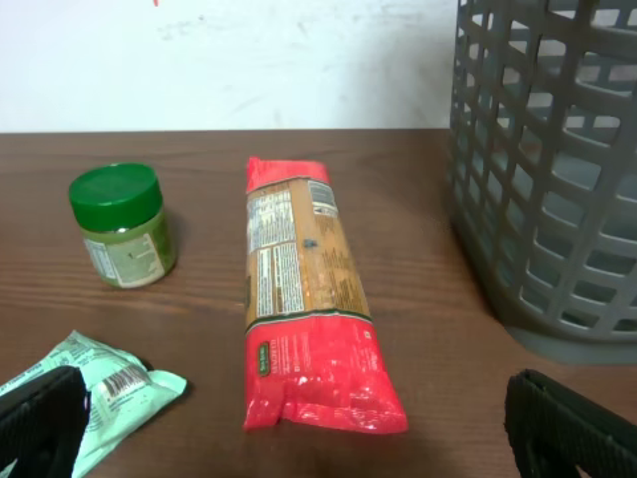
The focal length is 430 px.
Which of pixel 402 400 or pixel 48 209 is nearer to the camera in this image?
pixel 402 400

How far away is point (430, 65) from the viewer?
1.851ft

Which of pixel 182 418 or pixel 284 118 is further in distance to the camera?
pixel 284 118

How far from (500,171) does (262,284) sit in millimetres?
178

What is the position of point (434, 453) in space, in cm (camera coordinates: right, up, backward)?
(6.4, -12.0, -24.3)

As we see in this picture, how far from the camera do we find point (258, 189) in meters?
0.432

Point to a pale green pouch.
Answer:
(94,385)

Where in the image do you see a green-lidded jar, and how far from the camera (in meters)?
(122,227), 0.309 meters

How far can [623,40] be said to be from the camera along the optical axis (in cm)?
17.1

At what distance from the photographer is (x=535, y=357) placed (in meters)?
0.297

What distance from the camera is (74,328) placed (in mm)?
312

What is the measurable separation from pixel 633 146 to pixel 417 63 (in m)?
0.418

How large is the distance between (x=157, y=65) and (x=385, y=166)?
328mm

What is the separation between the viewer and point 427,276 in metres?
0.363

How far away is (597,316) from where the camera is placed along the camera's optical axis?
26.0 centimetres

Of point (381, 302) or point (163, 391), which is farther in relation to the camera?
point (381, 302)

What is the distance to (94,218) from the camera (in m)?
0.300

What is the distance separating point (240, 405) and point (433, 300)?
0.166m

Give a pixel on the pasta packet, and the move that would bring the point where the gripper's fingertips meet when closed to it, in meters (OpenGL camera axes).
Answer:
(305, 299), offset (-0.003, -0.007, -0.198)

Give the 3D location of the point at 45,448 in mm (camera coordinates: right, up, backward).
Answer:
(-53, -41, -81)
